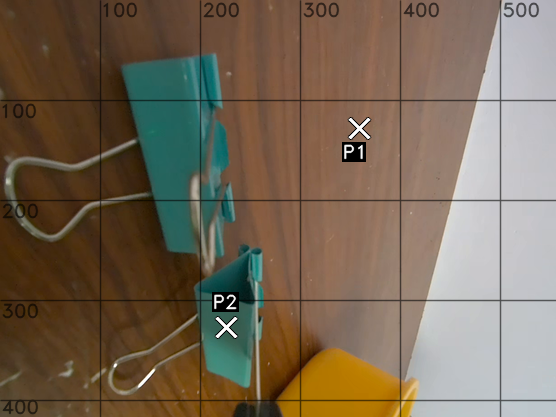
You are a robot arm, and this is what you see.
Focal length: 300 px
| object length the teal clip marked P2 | 4.7 cm. |
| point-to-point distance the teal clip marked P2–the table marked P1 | 13.8 cm. |
